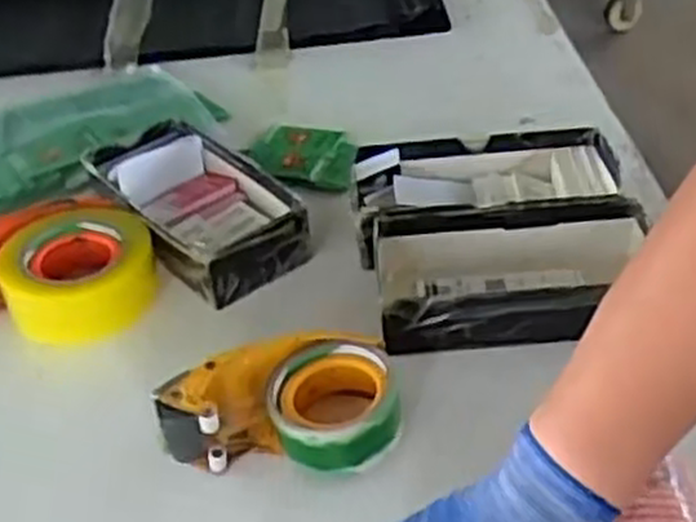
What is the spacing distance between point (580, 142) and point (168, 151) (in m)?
0.346

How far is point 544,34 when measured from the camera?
98.6 centimetres

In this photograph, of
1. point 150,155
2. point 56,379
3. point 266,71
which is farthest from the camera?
point 266,71

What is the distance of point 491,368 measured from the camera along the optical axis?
0.678 metres

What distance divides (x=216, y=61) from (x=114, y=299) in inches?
13.68

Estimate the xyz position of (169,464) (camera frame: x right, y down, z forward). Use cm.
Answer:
(-11.5, 13.1, 61.0)

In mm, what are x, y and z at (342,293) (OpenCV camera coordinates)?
(-4, 26, 754)

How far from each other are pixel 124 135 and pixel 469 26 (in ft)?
1.348

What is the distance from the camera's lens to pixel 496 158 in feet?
2.605

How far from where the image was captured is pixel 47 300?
2.228ft

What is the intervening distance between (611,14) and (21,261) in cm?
205.2

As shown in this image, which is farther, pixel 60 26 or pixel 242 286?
pixel 60 26

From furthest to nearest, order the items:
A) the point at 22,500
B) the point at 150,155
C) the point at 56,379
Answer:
1. the point at 150,155
2. the point at 56,379
3. the point at 22,500

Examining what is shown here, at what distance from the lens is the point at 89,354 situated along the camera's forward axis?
2.248 ft

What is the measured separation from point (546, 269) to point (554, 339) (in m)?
0.075

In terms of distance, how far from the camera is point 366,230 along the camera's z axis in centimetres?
72.3

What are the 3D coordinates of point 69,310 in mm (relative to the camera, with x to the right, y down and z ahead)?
(-200, 36, 682)

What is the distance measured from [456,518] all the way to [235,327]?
0.311 meters

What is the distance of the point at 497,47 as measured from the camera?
1001 millimetres

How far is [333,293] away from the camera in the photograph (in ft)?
2.468

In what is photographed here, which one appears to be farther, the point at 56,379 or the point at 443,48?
the point at 443,48

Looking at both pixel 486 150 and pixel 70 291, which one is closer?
pixel 70 291

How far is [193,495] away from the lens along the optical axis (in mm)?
601
